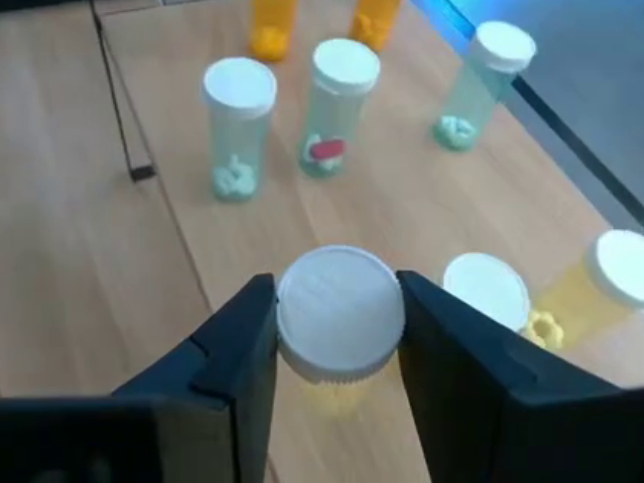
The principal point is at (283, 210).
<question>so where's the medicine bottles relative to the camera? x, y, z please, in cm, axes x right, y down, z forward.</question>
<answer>-2.0, -2.9, 18.4</answer>
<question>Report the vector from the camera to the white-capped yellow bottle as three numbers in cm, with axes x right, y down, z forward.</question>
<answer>0.8, 2.1, 9.3</answer>
